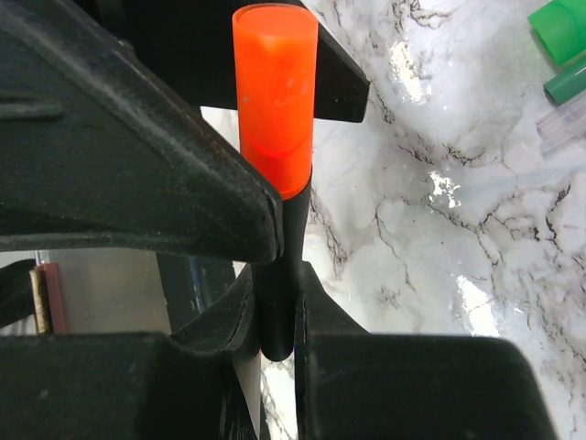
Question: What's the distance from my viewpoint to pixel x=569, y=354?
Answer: 6.6 inches.

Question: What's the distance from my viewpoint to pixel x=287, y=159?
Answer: 2.7 inches.

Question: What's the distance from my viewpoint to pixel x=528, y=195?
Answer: 6.8 inches.

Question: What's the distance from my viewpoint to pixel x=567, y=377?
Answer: 6.6 inches.

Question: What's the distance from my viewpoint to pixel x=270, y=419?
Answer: 11.9 inches.

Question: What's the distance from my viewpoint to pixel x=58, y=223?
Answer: 2.5 inches.

